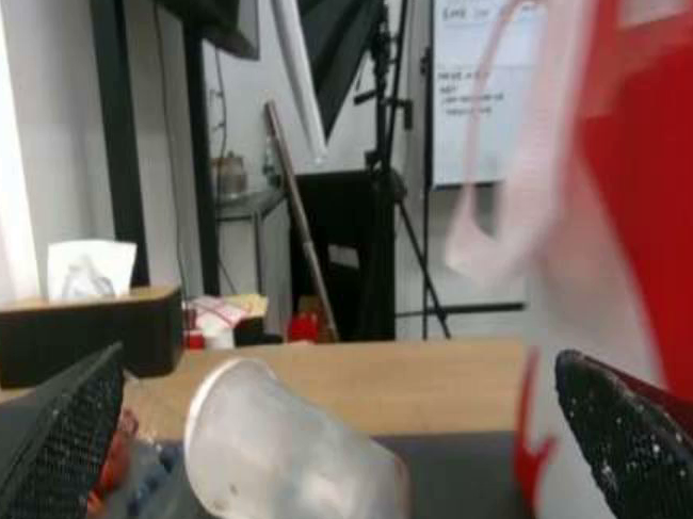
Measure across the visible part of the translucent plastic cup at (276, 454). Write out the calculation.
Physical span ≈ 15.6 cm
Edges: (189, 416), (408, 513)
Apparent span = sqrt((408 - 189)^2 + (513 - 416)^2) = 240 px
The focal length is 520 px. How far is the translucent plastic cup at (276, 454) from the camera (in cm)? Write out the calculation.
Distance from the camera = focal length * physical span / apparent span = 520 * 15.6 / 240 = 33.8 cm
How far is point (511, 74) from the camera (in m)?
2.23
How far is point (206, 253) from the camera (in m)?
1.36
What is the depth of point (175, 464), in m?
0.44
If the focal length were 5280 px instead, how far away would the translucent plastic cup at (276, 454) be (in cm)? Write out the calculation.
Distance from the camera = focal length * physical span / apparent span = 5280 * 15.6 / 240 = 343.2 cm
